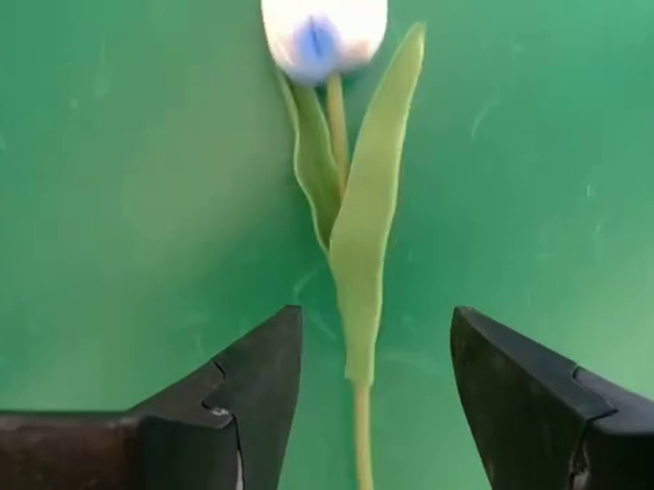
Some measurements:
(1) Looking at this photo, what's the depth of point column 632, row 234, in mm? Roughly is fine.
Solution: 160
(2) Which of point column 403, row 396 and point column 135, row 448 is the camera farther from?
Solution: point column 403, row 396
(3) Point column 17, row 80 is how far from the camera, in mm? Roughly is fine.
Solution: 134
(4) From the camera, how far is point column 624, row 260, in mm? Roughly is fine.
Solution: 161
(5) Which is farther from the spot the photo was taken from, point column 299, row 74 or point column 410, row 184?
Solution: point column 410, row 184
